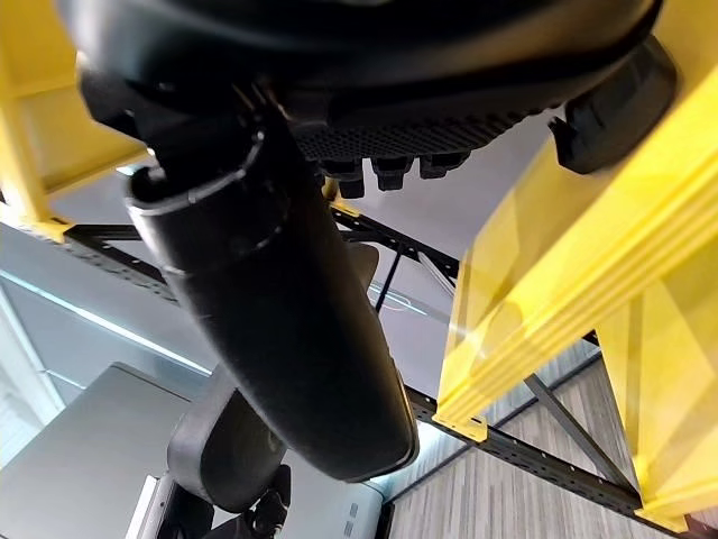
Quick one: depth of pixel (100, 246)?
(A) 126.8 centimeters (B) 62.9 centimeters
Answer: (B)
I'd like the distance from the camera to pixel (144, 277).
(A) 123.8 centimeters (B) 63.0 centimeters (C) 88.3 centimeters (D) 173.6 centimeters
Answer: (B)
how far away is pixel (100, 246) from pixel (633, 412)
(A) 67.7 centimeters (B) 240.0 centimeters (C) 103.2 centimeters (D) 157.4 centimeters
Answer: (C)
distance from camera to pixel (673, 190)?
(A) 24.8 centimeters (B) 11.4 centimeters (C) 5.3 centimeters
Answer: (A)
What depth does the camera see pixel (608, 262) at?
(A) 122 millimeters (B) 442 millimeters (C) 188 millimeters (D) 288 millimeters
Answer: (D)
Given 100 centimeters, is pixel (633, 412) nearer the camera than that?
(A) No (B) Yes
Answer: (B)
